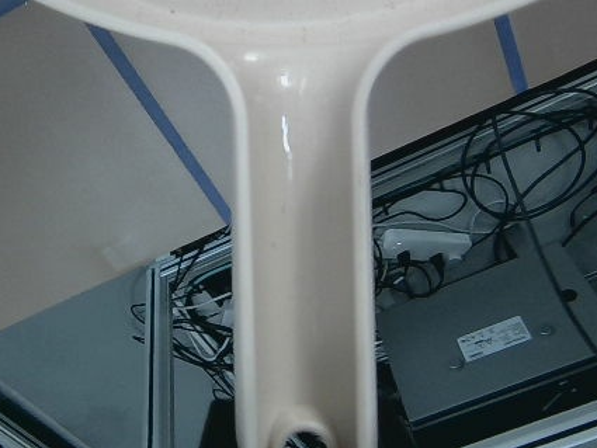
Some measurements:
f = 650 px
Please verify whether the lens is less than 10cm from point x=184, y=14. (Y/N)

N.

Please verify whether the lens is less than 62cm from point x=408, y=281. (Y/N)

N.

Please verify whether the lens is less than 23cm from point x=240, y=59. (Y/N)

Y.

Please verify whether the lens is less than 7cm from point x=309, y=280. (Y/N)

N.

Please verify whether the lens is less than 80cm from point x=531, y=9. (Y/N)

Y.

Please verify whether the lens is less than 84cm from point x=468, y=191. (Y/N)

N.

